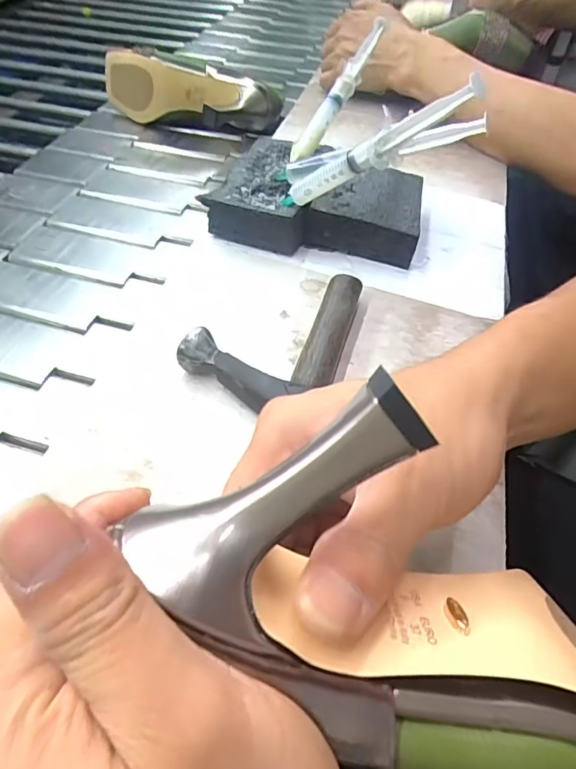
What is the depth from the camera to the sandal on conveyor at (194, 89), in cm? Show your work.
Opposite edges: (105, 83), (283, 105)
True size across the line of sight ≈ 23.9 cm
Size in pixels = √((283 - 105)² + (105 - 83)²) = 179 px
Focal length ≈ 500 px
Depth = focal length · true size / size in pixels = 500 · 23.9 / 179 = 66.8 cm
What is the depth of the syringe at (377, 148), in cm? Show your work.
Opposite edges: (288, 189), (483, 93)
True size across the line of sight ≈ 14.6 cm
Size in pixels = √((483 - 288)² + (189 - 93)²) = 217 px
Depth = focal length · true size / size in pixels = 500 · 14.6 / 217 = 33.6 cm
